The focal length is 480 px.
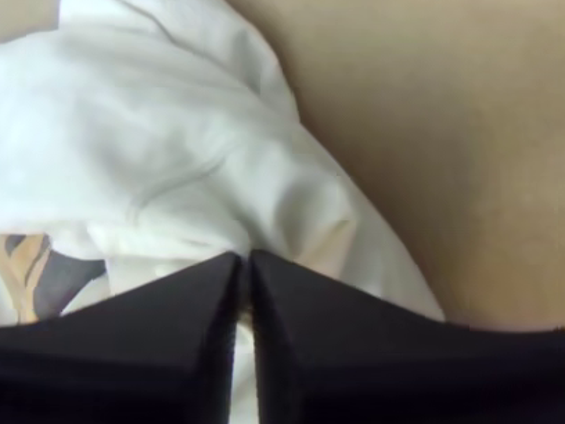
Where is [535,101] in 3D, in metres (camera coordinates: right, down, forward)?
(0.089, -0.035, 0.146)

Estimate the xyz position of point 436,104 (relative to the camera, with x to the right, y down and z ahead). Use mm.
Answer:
(57, -38, 165)

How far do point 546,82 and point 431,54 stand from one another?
0.044 metres

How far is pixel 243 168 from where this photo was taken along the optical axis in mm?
158

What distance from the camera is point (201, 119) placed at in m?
0.169

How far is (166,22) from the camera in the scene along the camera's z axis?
19.1cm

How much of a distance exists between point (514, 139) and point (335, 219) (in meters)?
0.070

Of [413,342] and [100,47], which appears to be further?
[100,47]

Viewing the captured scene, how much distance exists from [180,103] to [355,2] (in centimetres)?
7.9

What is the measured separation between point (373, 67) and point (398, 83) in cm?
1.2

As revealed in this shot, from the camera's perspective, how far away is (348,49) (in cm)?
17.7

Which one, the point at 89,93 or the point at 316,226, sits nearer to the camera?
the point at 316,226

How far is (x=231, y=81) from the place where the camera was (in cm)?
17.9

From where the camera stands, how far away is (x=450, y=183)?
167 mm

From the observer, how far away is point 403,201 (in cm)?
17.8

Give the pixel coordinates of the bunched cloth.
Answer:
[137, 139]

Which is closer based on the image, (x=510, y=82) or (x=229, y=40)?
(x=510, y=82)

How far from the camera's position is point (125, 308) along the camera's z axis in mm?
65
